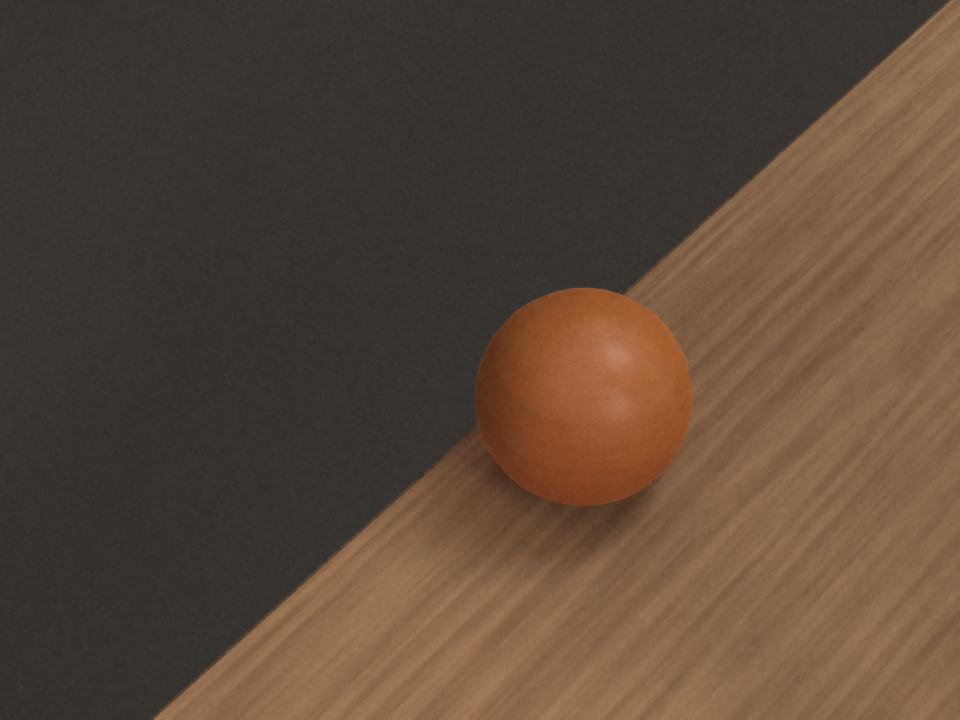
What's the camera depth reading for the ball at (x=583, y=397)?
Depth: 678 mm.
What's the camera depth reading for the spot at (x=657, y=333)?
Depth: 695 mm.
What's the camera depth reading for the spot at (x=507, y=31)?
Depth: 1036 mm.
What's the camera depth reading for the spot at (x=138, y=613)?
Depth: 1016 mm.
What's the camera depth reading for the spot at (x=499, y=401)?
Depth: 690 mm.
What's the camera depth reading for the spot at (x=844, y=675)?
Depth: 680 mm.
